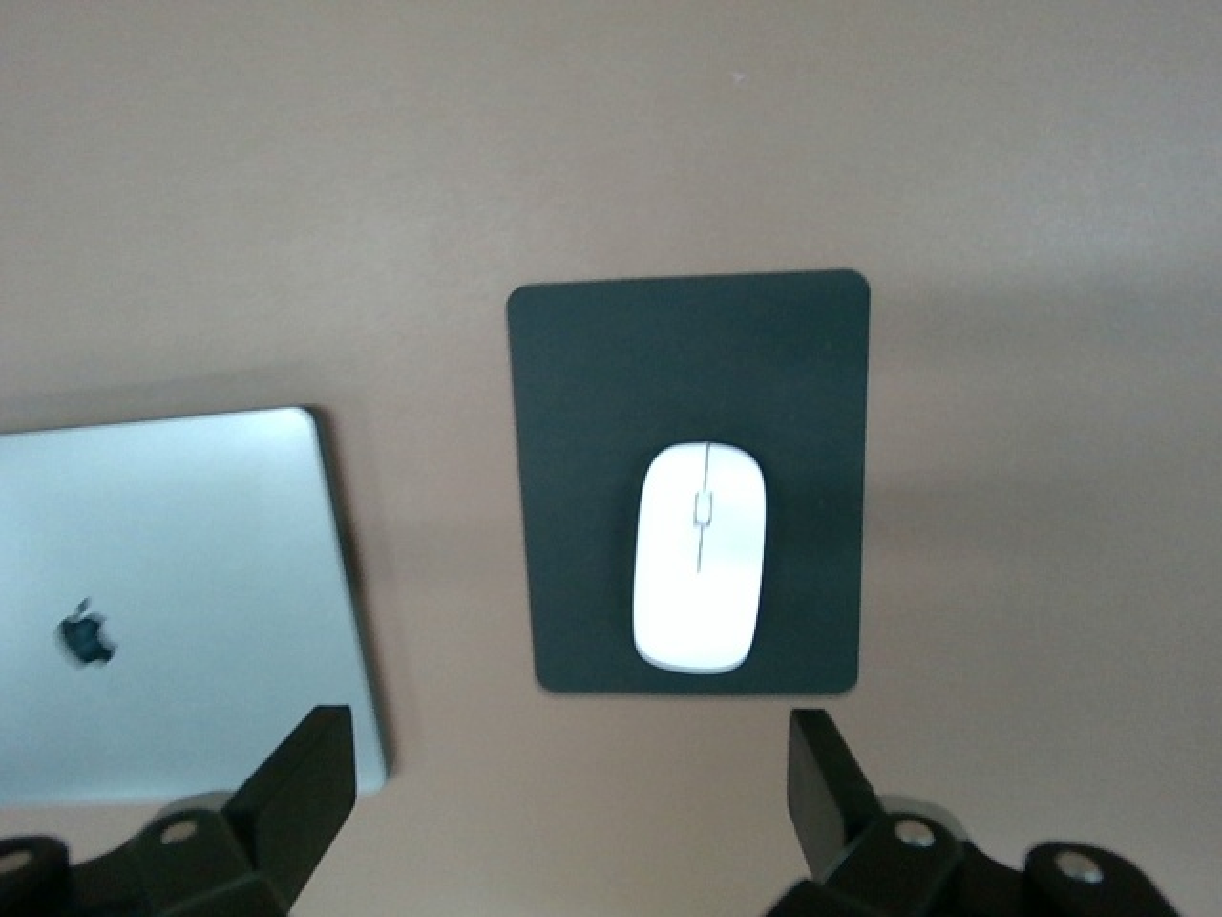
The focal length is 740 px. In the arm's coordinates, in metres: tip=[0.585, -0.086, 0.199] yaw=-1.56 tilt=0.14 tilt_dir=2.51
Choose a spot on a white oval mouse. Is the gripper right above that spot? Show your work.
White oval mouse: pixel (701, 556)
Where the gripper would land: (631, 510)
Offset right in the image ≈ 0.033 m
Offset up in the image ≈ -0.014 m
Image right, in the arm's axes = (cos(yaw), sin(yaw)) = (cos(-1.56), sin(-1.56)) = (0.011, -1.000)
Image up, in the arm's axes = (-sin(yaw), cos(yaw)) = (1.000, 0.011)
Move = offset right × image right + offset up × image up = 0.033 × (0.011, -1.000) + (-0.014) × (1.000, 0.011) = (-0.014, -0.033) m
New position = tip + move = (0.585, -0.086) + (-0.014, -0.033) = (0.571, -0.119) m
Length of the move = √((-0.014)² + (-0.033)²) = 0.036 m
Lined up (within 0.02 m)? 0.036 ≥ 0.02, so no
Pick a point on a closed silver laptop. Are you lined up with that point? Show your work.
Closed silver laptop: pixel (172, 574)
Where the gripper would land: (631, 510)
Offset right in the image ≈ -0.237 m
Offset up in the image ≈ -0.032 m
Image right, in the arm's axes = (cos(yaw), sin(yaw)) = (cos(-1.56), sin(-1.56)) = (0.011, -1.000)
Image up, in the arm's axes = (-sin(yaw), cos(yaw)) = (1.000, 0.011)
Move = offset right × image right + offset up × image up = -0.237 × (0.011, -1.000) + (-0.032) × (1.000, 0.011) = (-0.035, 0.237) m
New position = tip + move = (0.585, -0.086) + (-0.035, 0.237) = (0.550, 0.151) m
Length of the move = √((-0.035)² + 0.237²) = 0.240 m
Lined up (within 0.02 m)? 0.240 ≥ 0.02, so no
